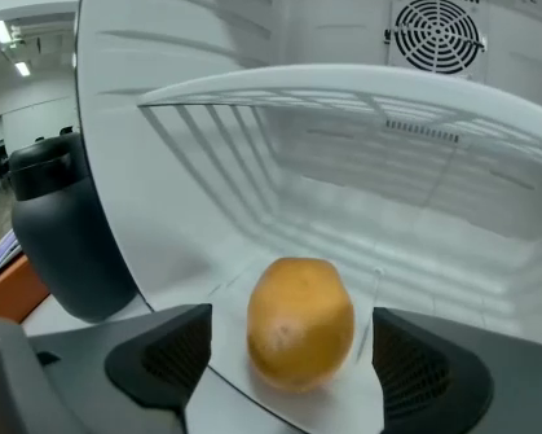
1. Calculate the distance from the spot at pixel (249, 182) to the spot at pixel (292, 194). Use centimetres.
7.0cm
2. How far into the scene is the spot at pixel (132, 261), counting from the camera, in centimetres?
15.1cm
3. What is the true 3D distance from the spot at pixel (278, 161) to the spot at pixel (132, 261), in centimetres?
21.0cm
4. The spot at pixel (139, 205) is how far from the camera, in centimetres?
14.2cm
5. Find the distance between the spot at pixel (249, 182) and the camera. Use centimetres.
24.2cm
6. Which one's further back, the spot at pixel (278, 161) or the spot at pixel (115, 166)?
The spot at pixel (278, 161)
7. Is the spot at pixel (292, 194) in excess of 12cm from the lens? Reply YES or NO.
YES
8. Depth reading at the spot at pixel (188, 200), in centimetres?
17.9cm
